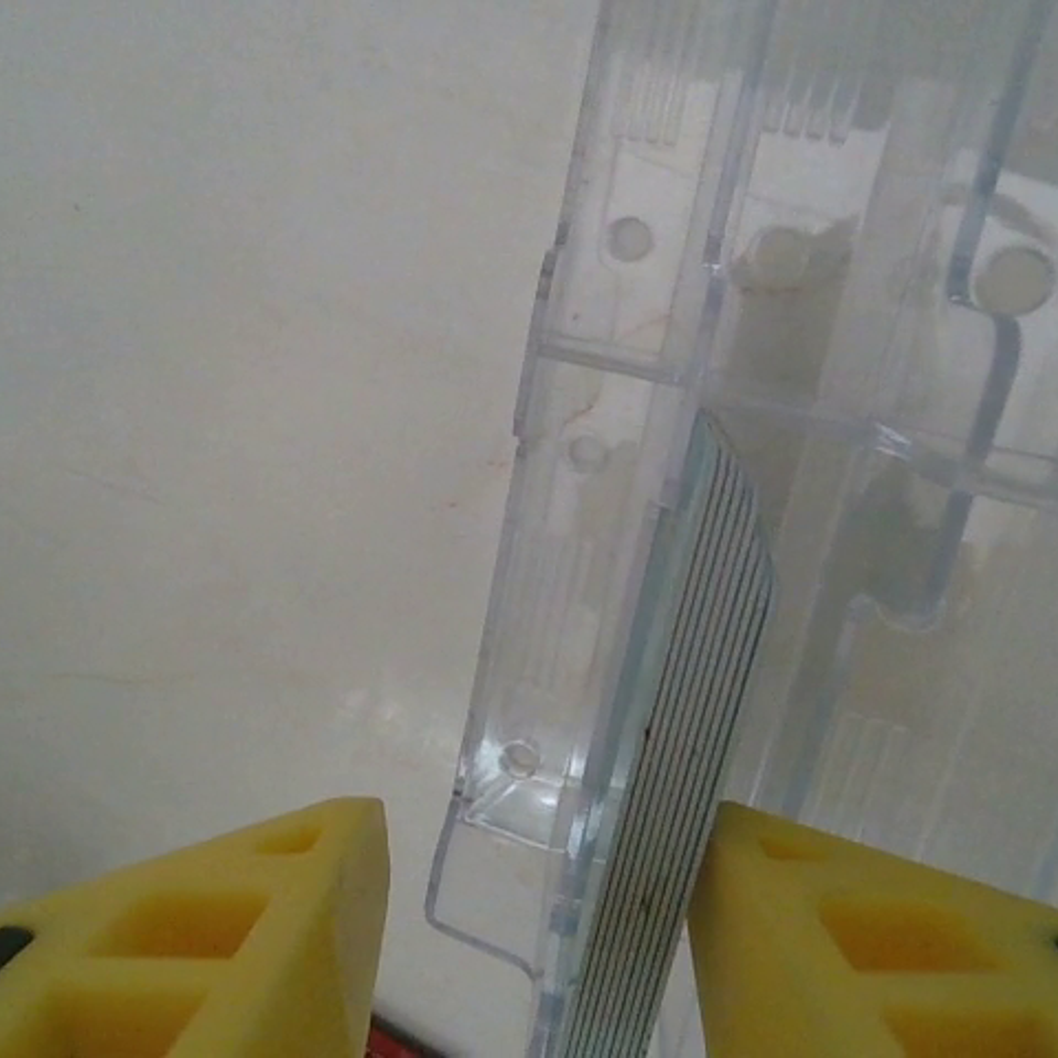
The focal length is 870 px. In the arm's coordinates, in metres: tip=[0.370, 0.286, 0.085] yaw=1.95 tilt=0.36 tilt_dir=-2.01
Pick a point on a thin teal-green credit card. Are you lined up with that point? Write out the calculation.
Thin teal-green credit card: at (695, 728)
Spot straight below the gripper: (629, 639)
Gap right in the image: about 0.017 m
Gap up in the image: about 0.017 m, ignoring height (the point only appears below the landing spot because of the viewpoint)
Image right, in the arm's axes = (cos(yaw), sin(yaw)) = (cos(1.95), sin(1.95)) = (-0.370, 0.929)
Image up, in the arm's axes = (-sin(yaw), cos(yaw)) = (-0.929, -0.370)
Move = gap right * image right + gap up * image up = 0.017 * (-0.370, 0.929) + 0.017 * (-0.929, -0.370) = (-0.022, 0.010) m
Goal = tip + move = (0.370, 0.286) + (-0.022, 0.010) = (0.348, 0.296) m
Length of the move = sqrt((-0.022)^2 + 0.010^2) = 0.024 m
Lined up (within 0.02 m)? 0.024 >= 0.02, so no
